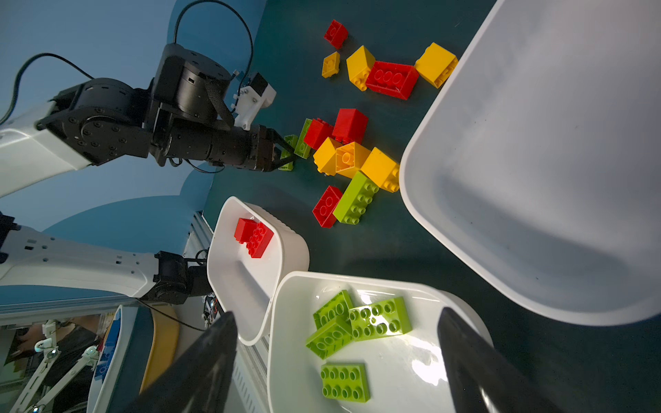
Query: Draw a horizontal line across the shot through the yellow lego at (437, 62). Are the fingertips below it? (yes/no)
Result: Yes.
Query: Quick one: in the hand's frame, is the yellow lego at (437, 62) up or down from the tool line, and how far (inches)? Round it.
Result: You'd move 4 inches up.
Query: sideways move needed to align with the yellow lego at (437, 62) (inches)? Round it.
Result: Close to 5 inches to the right.
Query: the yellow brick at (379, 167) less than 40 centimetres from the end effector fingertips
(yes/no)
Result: Yes
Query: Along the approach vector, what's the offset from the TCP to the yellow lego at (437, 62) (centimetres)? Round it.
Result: Roughly 23 centimetres ahead of the tips.
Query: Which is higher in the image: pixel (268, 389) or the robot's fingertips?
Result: The robot's fingertips are higher in the image.
